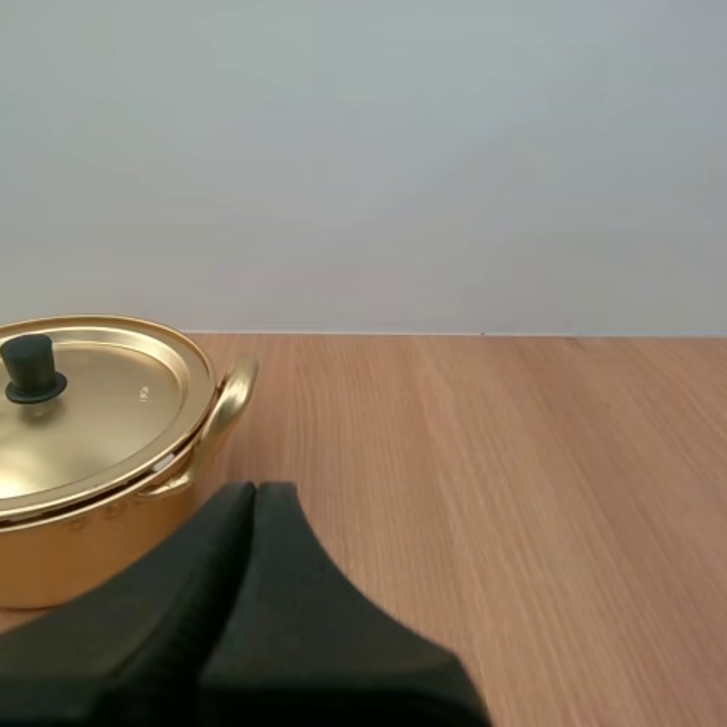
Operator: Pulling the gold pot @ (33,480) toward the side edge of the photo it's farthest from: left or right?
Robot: right
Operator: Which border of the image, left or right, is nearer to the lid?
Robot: left
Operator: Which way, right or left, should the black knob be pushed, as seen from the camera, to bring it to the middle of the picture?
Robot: right
